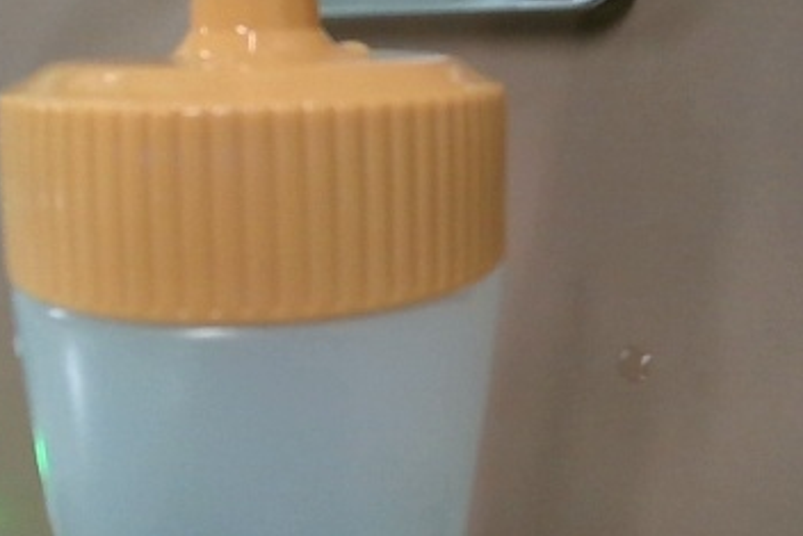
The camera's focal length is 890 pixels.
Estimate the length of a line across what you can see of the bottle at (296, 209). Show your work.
Real size ≈ 4.9 cm
Edges: (3, 209), (503, 209)
Apparent size = 503 - 3 = 500 px
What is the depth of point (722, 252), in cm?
28.7
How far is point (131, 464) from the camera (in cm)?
8.2
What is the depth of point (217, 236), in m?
0.074
